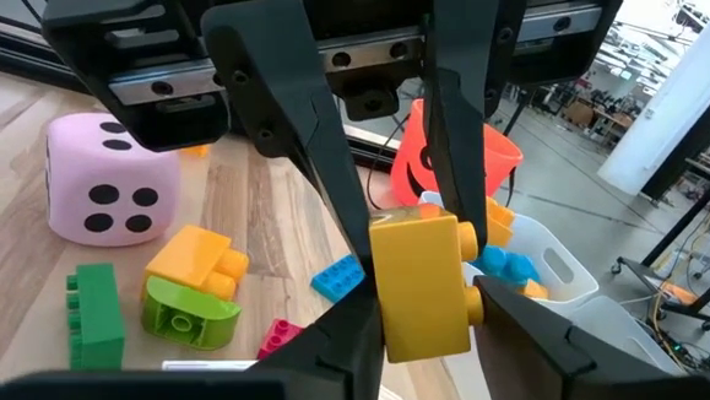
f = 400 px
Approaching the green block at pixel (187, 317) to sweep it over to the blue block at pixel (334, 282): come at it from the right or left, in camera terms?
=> Left
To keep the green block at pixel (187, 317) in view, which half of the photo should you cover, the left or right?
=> Right
